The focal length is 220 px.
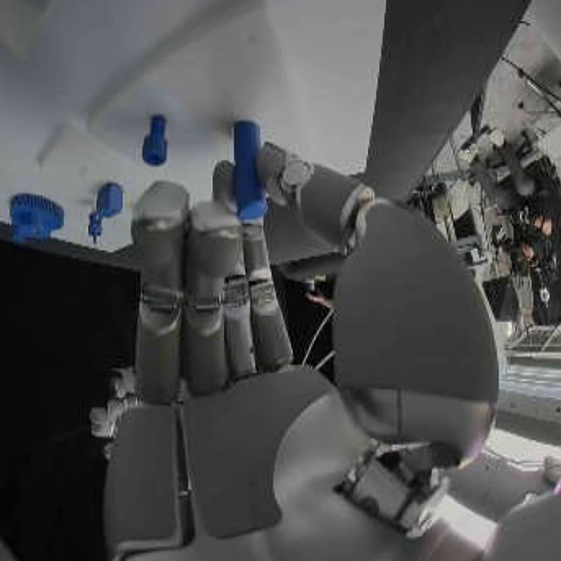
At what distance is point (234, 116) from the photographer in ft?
0.353

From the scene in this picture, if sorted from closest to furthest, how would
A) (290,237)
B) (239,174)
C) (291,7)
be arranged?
(291,7) → (239,174) → (290,237)

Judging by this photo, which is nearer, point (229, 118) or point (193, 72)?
point (193, 72)

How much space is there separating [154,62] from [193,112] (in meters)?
0.032

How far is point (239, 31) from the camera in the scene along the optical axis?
6.3 centimetres

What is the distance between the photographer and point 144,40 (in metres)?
0.057

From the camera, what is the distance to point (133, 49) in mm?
59

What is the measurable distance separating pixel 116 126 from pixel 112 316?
475 millimetres

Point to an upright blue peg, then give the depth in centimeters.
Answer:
[249,170], 10.6 centimeters

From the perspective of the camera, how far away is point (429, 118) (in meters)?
0.128

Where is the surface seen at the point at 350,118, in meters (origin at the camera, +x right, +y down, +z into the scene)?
(0.046, -0.085, 0.124)

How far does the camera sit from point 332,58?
8.1 centimetres

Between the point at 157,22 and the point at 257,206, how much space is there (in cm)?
8.2

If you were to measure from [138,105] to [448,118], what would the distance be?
0.219m

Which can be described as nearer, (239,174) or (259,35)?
(259,35)

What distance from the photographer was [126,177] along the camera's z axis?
137mm

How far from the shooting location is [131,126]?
0.094m

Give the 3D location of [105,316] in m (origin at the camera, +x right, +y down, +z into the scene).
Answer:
(-0.394, 0.078, 0.412)
